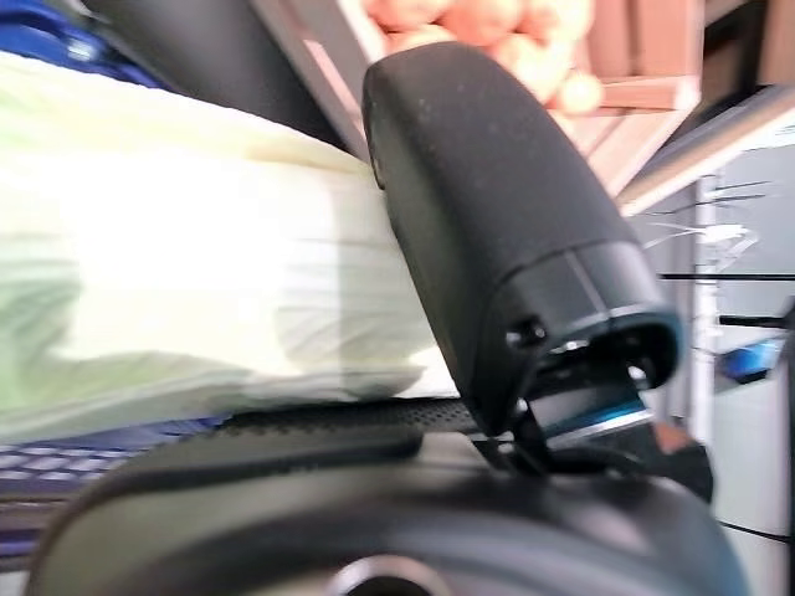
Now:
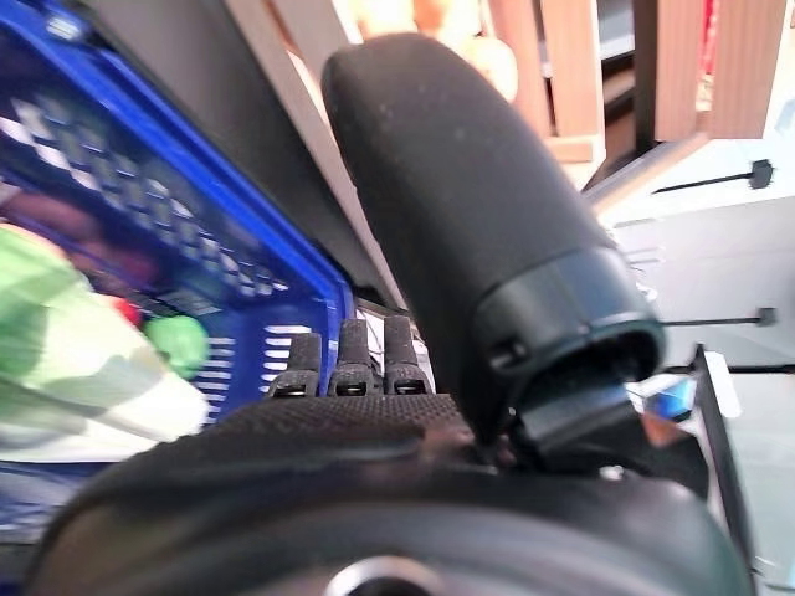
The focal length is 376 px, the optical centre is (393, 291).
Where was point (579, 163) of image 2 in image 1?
[661, 111]
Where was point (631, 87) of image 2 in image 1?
[743, 9]
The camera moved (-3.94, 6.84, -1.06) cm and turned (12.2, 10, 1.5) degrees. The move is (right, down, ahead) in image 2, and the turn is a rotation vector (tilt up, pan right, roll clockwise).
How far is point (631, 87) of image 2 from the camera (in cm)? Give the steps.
In image 1: (743, 9)
Lens distortion: too large to triangulate
Depth ≈ 53.5 cm
